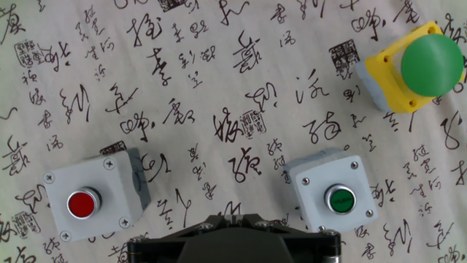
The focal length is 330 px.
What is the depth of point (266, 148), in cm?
40.1
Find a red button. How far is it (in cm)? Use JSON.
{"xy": [82, 205], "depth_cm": 30.7}
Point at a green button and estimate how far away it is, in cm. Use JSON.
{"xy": [343, 200], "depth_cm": 32.7}
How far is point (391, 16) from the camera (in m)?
0.392
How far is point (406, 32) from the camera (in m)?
0.394
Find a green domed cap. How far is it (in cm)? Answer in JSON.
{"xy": [432, 64], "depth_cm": 31.3}
